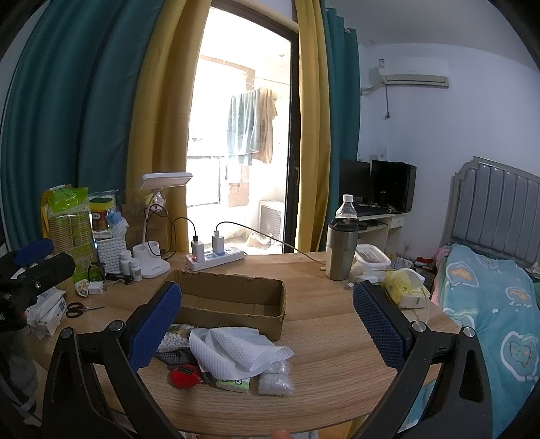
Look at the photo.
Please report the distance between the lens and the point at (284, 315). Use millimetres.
331 mm
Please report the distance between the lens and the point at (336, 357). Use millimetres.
296 mm
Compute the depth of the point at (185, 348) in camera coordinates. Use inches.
11 in
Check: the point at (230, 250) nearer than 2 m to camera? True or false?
True
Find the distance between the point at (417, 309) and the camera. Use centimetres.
38 cm
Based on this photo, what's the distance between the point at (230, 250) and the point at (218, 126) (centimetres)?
167 cm
